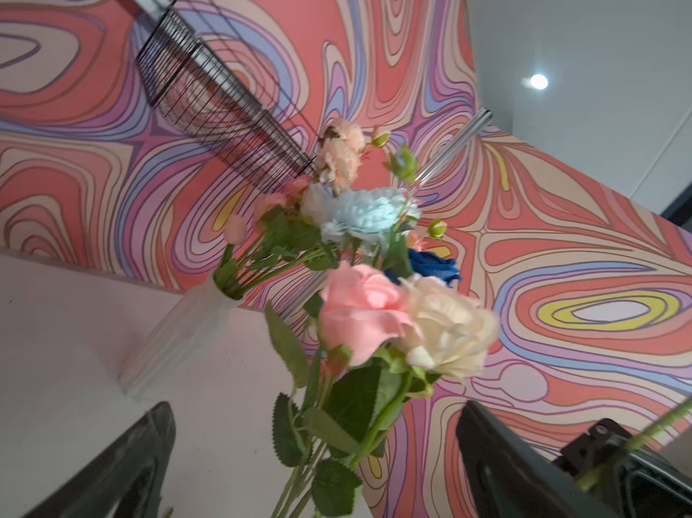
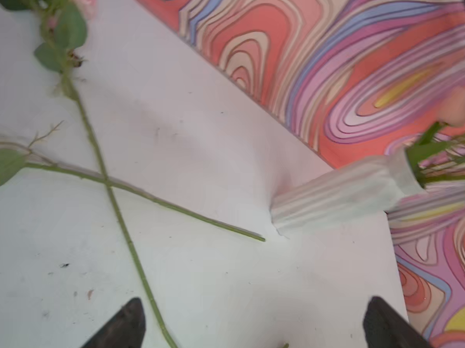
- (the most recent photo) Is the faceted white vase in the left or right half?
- right
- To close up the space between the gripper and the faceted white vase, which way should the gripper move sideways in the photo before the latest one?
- left
